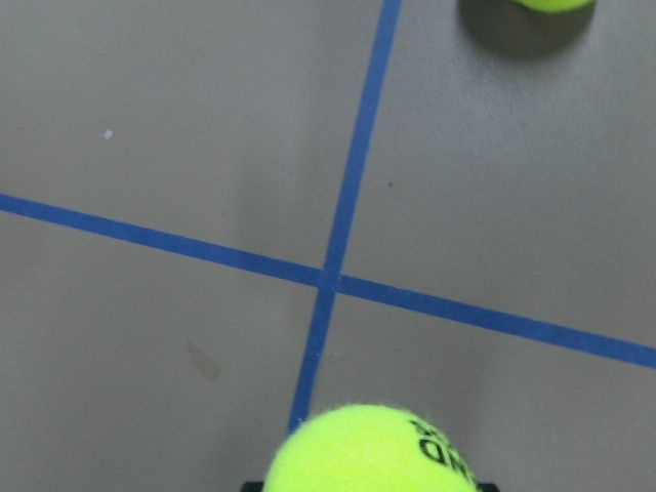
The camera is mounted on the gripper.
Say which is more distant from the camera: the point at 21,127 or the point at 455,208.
The point at 21,127.
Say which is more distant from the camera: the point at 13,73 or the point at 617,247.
The point at 13,73.
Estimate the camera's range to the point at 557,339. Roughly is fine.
About 24 cm.
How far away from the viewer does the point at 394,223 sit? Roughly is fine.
About 25 cm.
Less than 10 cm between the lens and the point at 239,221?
Nope.
